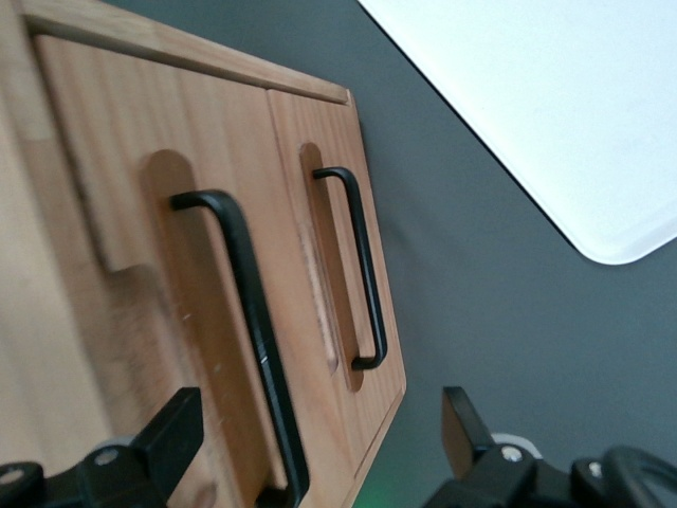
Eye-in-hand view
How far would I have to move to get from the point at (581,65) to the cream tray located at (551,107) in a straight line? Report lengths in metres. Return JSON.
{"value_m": 0.037}
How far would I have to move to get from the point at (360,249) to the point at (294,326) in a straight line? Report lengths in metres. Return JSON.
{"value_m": 0.089}
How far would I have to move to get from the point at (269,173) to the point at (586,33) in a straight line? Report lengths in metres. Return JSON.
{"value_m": 0.285}
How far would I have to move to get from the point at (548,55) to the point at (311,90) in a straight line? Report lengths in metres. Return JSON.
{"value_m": 0.203}
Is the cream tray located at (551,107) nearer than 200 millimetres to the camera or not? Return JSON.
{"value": false}
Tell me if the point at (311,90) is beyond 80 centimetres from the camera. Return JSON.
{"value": false}
